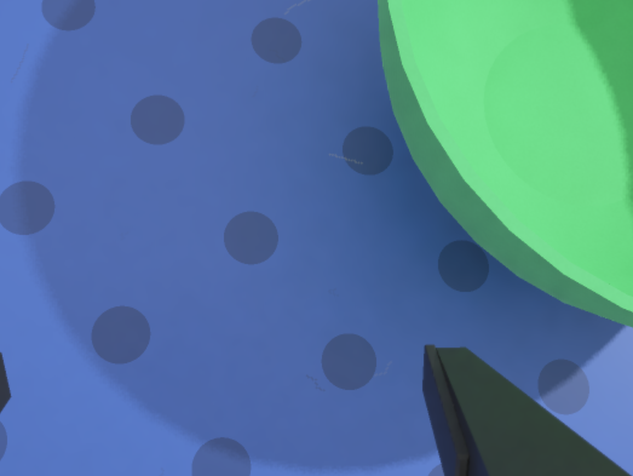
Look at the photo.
### Point x=487, y=229 or point x=156, y=234: which one is nearer the camera?
Comparing how far point x=487, y=229 and point x=156, y=234 are from the camera, the nearer is point x=487, y=229.

### Can you measure the bowl at x=553, y=110 to point x=195, y=148?
The vector from the bowl at x=553, y=110 to point x=195, y=148 has a length of 115 millimeters.

### In this picture, how far from the camera is the bowl at x=553, y=110?
Looking through the camera, the bowl at x=553, y=110 is about 224 millimeters away.

### Of the two, point x=160, y=3 and point x=153, y=430, which is closest to the camera?
Looking at point x=160, y=3 and point x=153, y=430, what sits nearer the lens is point x=153, y=430.

### Looking at this photo, what's the depth of point x=195, y=148?
From the viewpoint of this photo, point x=195, y=148 is 208 millimeters away.

### What depth would a depth sensor at the camera report for point x=264, y=323?
The camera sees point x=264, y=323 at a depth of 199 millimeters.

